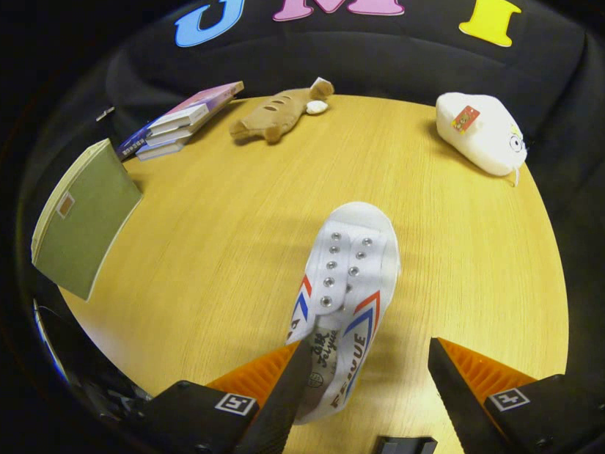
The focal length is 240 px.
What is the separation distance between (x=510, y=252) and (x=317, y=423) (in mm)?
314

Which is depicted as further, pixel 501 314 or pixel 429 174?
pixel 429 174

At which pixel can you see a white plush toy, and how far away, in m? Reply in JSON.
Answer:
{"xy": [482, 133], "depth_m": 0.258}

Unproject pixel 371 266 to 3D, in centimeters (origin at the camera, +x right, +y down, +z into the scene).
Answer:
(5.9, 3.9, 19.9)

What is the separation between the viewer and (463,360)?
0.277 feet

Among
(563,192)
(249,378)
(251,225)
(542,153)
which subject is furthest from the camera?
(542,153)

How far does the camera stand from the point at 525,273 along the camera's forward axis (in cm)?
19.1

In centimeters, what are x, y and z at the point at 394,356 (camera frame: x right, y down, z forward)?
(7.7, 13.5, 17.7)

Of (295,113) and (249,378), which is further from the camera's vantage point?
(295,113)

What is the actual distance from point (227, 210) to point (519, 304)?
0.40 meters

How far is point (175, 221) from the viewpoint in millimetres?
352

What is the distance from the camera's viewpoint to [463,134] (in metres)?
0.28

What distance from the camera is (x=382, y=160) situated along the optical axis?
1.155ft

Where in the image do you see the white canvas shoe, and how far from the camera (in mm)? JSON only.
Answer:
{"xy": [345, 298], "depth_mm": 184}

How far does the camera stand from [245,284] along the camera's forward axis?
256 millimetres

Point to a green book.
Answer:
(88, 221)

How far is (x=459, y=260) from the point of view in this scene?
0.22 metres

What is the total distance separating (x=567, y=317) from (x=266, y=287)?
0.38 metres

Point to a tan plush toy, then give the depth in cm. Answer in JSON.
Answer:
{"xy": [277, 111], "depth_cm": 41.7}

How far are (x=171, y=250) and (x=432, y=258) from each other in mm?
346

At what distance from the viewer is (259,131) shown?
1.386ft
